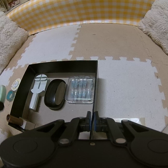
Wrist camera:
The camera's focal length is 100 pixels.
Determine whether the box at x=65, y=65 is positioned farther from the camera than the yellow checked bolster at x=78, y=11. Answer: No
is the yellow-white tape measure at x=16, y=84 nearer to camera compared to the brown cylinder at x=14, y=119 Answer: No
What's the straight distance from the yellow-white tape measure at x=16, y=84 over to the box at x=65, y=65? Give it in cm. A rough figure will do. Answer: 22
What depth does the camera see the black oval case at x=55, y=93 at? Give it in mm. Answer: 223
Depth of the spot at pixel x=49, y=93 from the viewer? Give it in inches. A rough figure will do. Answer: 9
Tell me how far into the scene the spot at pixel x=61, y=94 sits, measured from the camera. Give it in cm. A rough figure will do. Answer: 23
